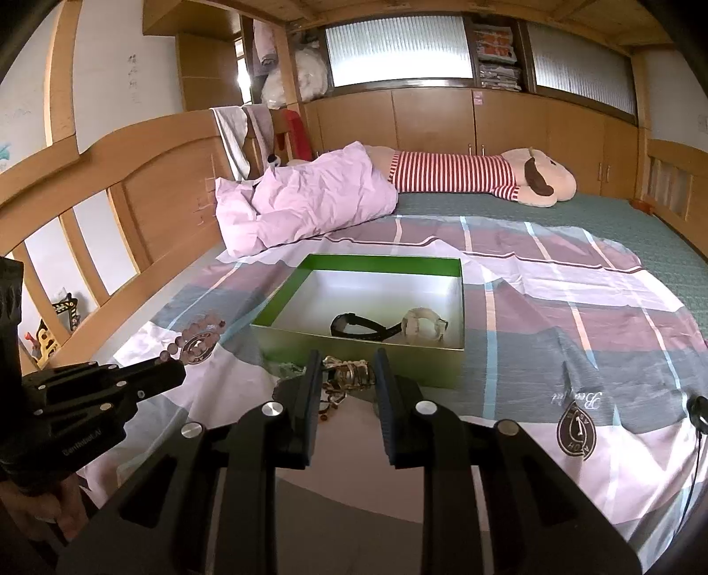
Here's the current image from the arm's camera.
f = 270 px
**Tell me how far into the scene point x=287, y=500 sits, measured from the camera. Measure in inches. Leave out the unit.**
8.2

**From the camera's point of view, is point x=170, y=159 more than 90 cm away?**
No

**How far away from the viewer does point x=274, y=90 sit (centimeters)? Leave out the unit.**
109.3

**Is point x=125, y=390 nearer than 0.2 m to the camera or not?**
Yes

